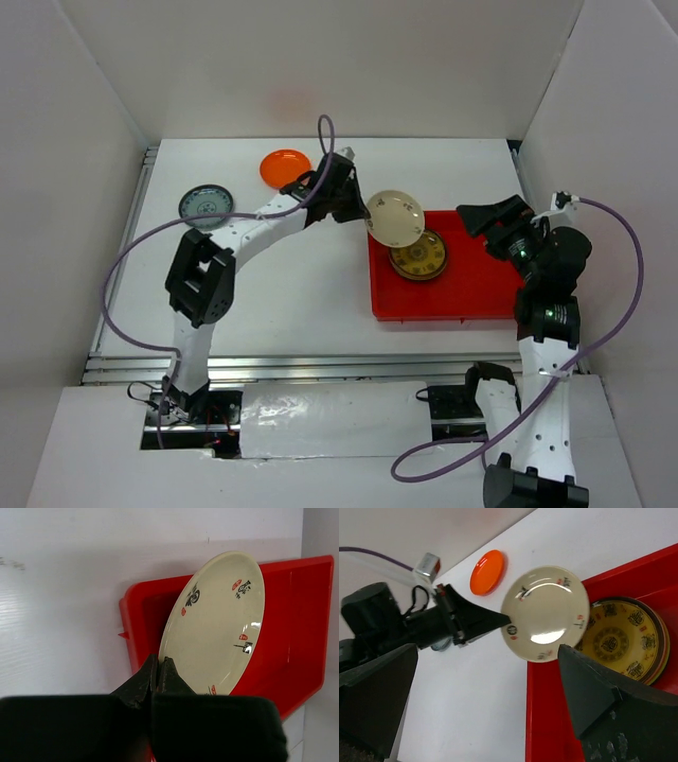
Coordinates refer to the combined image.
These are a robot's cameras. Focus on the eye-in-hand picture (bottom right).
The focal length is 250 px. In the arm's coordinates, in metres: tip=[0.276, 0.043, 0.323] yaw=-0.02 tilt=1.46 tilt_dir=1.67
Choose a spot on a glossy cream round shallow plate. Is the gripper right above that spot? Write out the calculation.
Glossy cream round shallow plate: at (545, 613)
Going straight down, the gripper lands at: (662, 712)
Gap right in the image ≈ -0.081 m
Gap up in the image ≈ 0.138 m
Image right, in the arm's axes = (cos(yaw), sin(yaw)) = (cos(-0.02), sin(-0.02)) = (1.000, -0.020)
Image up, in the arm's axes = (-sin(yaw), cos(yaw)) = (0.020, 1.000)
Move = gap right × image right + gap up × image up = -0.081 × (1.000, -0.020) + 0.138 × (0.020, 1.000) = (-0.078, 0.140) m
Target = tip + move = (0.276, 0.043) + (-0.078, 0.140) = (0.198, 0.183) m
Distance to move = √((-0.078)² + 0.140²) = 0.160 m
Lined up (within 0.02 m)? 0.160 ≥ 0.02, so no
